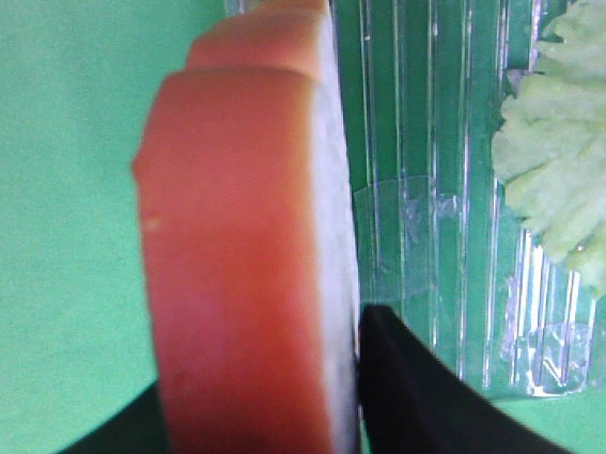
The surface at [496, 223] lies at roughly 0.200 m from the camera.
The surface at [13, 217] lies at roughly 0.191 m from the camera.
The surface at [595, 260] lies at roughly 0.194 m from the camera.
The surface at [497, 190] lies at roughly 0.195 m from the camera.
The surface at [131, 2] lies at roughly 0.165 m from the camera.
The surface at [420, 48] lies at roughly 0.174 m from the camera.
